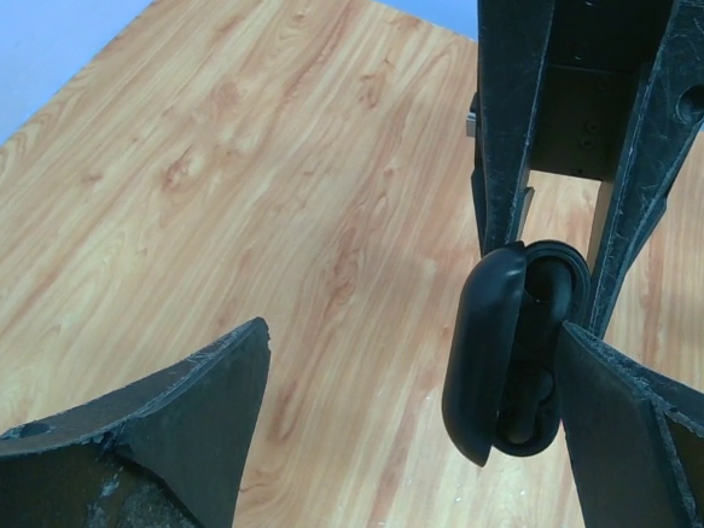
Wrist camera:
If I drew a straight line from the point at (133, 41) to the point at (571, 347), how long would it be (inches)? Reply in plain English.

The point at (571, 347) lies at a distance from the point at (133, 41) of about 24.4 in.

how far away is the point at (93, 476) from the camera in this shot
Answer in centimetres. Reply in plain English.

The estimated depth of the point at (93, 476) from the camera is 7.1 cm.

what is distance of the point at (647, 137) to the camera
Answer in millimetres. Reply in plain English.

The camera sees the point at (647, 137) at a depth of 133 mm.

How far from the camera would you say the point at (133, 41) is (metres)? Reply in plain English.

Relative to the camera, the point at (133, 41) sits at a depth of 0.604 m.

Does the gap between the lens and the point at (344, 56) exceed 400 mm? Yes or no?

Yes.

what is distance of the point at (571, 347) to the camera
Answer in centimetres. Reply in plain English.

Seen from the camera, the point at (571, 347) lies at a depth of 12.4 cm.

